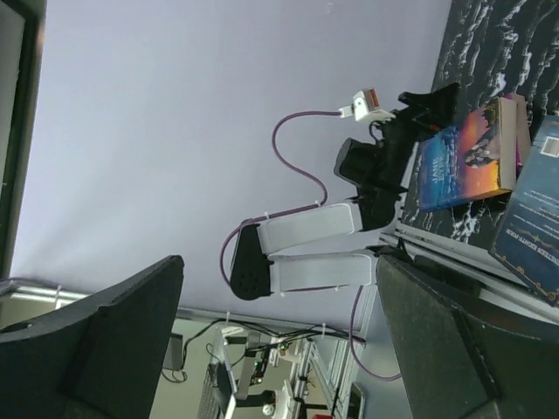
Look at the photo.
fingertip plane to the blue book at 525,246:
17.6 centimeters
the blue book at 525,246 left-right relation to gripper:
Right
